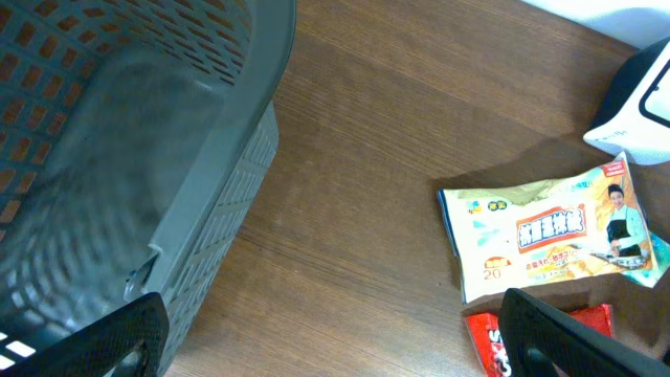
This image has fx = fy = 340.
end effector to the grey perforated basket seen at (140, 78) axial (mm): 349
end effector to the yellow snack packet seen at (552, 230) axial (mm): 255
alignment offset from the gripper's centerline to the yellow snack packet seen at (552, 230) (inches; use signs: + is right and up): 9.7, -5.5
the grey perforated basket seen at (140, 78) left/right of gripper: left
